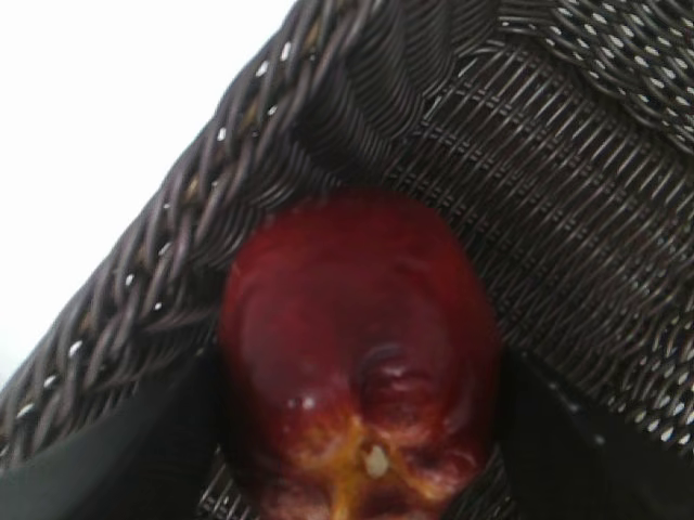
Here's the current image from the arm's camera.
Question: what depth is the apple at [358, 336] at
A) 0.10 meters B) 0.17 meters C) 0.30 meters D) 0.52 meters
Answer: A

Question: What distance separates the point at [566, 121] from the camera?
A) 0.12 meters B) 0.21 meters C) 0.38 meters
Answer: B

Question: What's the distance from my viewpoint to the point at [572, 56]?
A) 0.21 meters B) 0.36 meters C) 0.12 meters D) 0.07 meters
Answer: A

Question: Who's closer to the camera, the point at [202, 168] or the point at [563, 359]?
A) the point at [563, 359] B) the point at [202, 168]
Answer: B

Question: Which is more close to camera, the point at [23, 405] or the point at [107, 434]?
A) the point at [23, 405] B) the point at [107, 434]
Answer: B

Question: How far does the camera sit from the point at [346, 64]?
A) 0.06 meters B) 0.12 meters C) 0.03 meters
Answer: B

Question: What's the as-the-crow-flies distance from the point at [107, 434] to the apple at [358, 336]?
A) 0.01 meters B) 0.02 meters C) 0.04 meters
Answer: C

